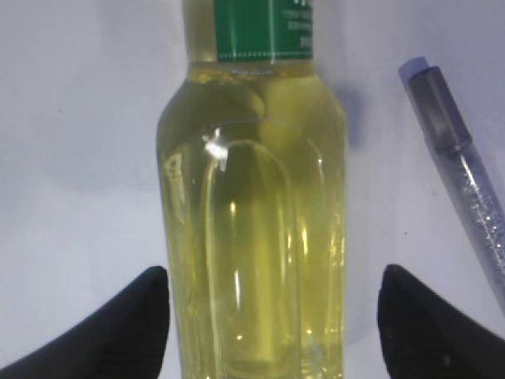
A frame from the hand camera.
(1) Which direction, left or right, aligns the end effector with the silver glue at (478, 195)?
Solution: Right.
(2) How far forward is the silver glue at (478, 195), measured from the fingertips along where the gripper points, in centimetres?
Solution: Approximately 5.2 centimetres.
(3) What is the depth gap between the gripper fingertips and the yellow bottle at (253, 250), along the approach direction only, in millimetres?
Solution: Approximately 10 millimetres.
